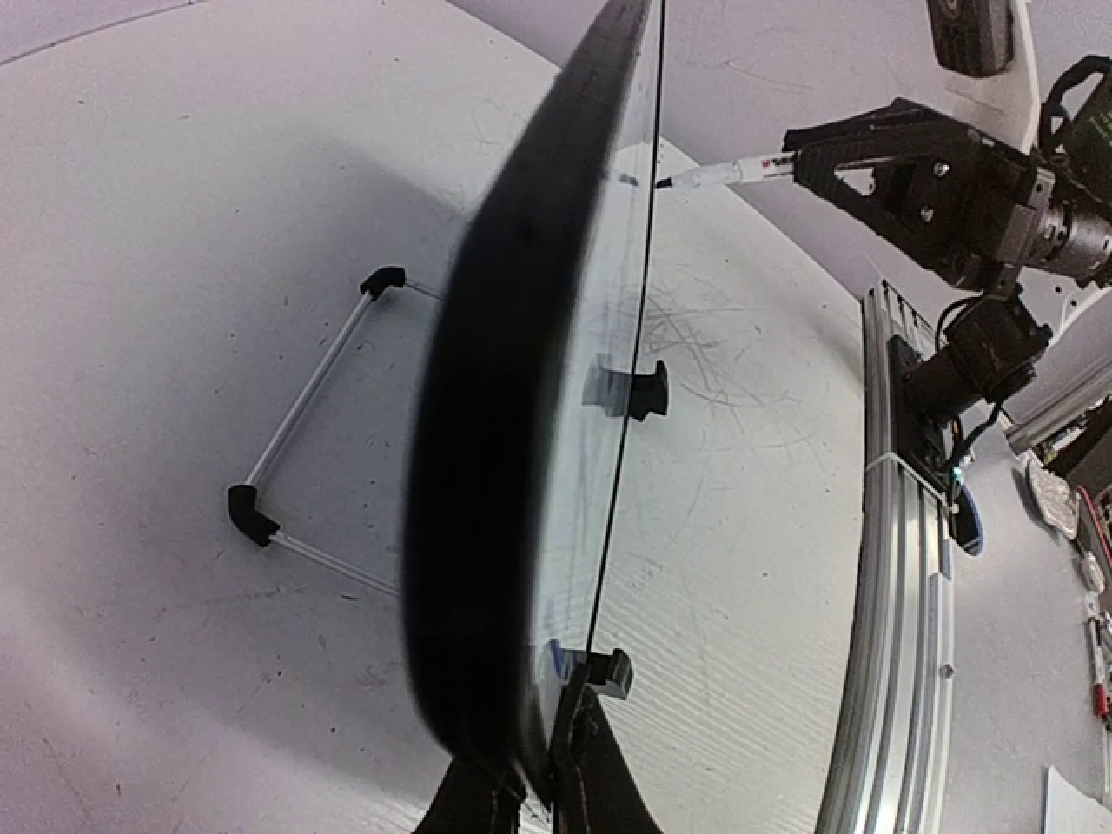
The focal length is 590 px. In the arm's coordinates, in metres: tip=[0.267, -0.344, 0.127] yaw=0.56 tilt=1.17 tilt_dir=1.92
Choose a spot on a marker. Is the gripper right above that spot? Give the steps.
Marker: at (754, 169)
Spot straight below the gripper: (392, 750)
Error right in the picture: about 0.078 m
Error up in the picture: about 0.193 m
Picture right, in the arm's axes = (cos(yaw), sin(yaw)) = (cos(0.56), sin(0.56)) = (0.847, 0.531)
Picture up, in the arm's axes = (-sin(yaw), cos(yaw)) = (-0.531, 0.847)
Move = error right * picture right + error up * picture up = 0.078 * (0.847, 0.531) + 0.193 * (-0.531, 0.847) = (-0.036, 0.205) m
New position = tip + move = (0.267, -0.344) + (-0.036, 0.205) = (0.231, -0.139) m
Distance to move = sqrt((-0.036)^2 + 0.205^2) = 0.208 m
Lined up (within 0.02 m)? 0.208 >= 0.02, so no
